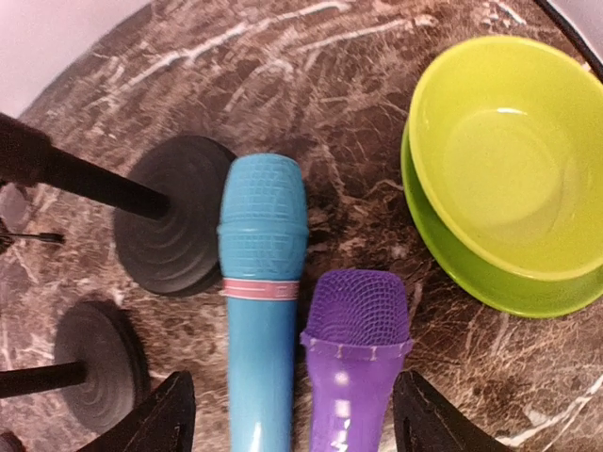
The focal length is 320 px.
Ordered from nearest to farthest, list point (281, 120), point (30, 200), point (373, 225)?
point (373, 225) → point (281, 120) → point (30, 200)

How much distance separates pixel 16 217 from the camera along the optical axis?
0.947 feet

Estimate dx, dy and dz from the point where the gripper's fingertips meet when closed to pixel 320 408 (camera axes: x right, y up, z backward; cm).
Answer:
(1.2, -2.6, -3.1)

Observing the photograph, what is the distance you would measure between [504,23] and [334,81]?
14.2cm

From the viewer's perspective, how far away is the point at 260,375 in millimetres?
141

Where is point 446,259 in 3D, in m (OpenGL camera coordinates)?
(0.072, -0.015, -0.140)

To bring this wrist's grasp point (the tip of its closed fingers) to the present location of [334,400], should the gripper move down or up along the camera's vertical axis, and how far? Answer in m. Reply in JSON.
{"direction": "down", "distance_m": 0.021}

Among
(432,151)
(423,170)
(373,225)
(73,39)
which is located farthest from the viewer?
(73,39)

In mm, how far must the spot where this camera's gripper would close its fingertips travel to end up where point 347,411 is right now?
43

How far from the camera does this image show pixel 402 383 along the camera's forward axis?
0.096m

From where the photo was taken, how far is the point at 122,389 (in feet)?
0.592

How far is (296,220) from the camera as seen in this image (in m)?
0.151

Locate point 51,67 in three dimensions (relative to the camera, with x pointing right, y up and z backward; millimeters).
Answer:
(-345, 228, -333)

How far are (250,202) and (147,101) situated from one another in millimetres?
174

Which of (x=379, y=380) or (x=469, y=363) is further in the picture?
(x=469, y=363)

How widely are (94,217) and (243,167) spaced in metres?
0.168

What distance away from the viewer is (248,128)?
208 mm

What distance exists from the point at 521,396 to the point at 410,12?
0.261m

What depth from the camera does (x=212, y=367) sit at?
0.183 meters

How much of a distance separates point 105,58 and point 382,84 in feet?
0.992

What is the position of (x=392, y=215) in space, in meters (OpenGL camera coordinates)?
(0.054, 0.006, -0.170)

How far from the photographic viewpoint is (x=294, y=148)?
0.195 meters

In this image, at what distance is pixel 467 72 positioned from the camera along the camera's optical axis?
12.4 centimetres

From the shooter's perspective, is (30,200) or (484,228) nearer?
(484,228)

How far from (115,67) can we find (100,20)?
122 mm

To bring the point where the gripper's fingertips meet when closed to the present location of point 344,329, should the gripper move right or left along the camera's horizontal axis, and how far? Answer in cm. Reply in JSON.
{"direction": "right", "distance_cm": 2.0}

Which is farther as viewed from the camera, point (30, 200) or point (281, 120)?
point (30, 200)
